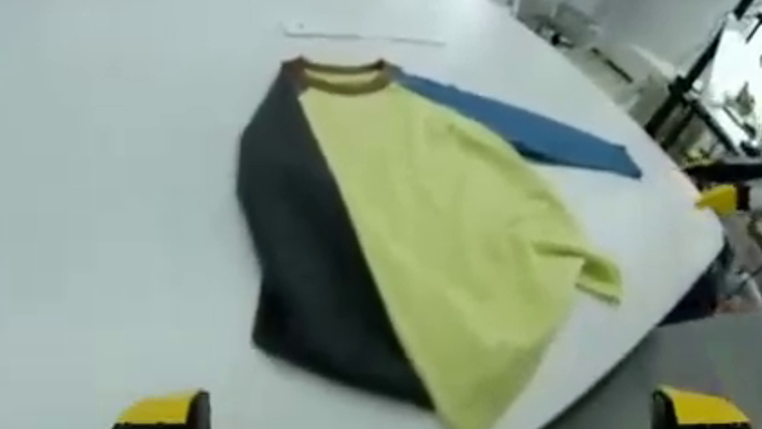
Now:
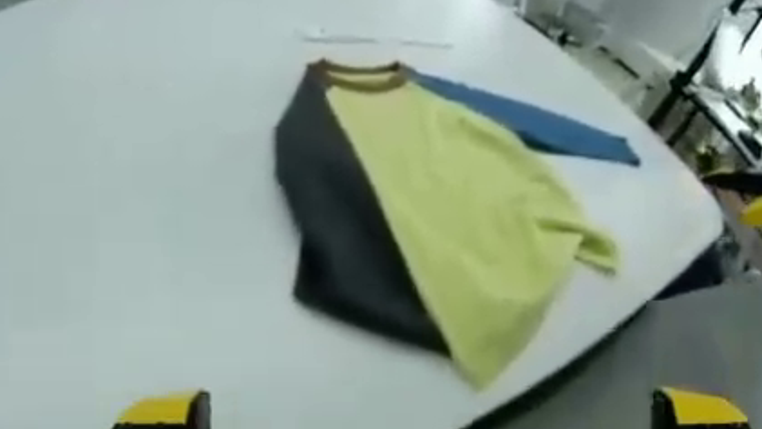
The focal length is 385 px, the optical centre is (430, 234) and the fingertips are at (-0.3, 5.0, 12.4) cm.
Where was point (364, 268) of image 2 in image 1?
[334, 307]
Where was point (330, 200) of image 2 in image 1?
[297, 224]
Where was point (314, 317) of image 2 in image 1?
[276, 367]
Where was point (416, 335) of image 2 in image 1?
[393, 386]
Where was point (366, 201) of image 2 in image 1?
[338, 224]
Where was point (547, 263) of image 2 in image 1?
[545, 295]
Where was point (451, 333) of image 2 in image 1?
[434, 382]
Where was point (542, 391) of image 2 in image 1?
out of view
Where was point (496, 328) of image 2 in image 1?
[487, 374]
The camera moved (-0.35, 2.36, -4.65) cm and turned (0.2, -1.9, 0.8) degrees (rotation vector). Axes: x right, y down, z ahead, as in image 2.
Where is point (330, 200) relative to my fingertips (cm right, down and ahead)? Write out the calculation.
In image 1: (297, 224)
Lens distortion: small
With the camera's turn undone = (297, 224) rotated by (-0.2, 1.9, -0.8) degrees = (311, 227)
Disparity in y = 227 - 200 = 27 px
Pixels from centre = 227 - 234 = -7 px
Depth = (focal length · move down - pixels from centre · move ahead) / disparity = (385 · 2.36 - (-7) · (-4.65)) / 27 = (908.6 - 32.55) / 27 = 876.05 / 27 = 32.4 cm
Right of the camera ≈ -8.7 cm
Down from the camera ≈ -3.0 cm
Offset = (right, down, depth) - fingertips = (-8.7, -3.0, 32.4) - (-0.3, 5.0, 12.4) = (-8.4, -8.0, 20.0) cm
Is that point where the fingertips would close? no
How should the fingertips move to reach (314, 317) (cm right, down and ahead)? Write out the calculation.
In image 1: (276, 367)
Lens distortion: too large to triangulate
Depth ≈ 26.8 cm
Right of the camera ≈ -8.5 cm
Down from the camera ≈ 6.1 cm
Offset = (right, down, depth) - fingertips = (-8.5, 6.1, 26.8) - (-0.3, 5.0, 12.4) = (-8.2, 1.1, 14.4) cm
Is that point where the fingertips would close? no
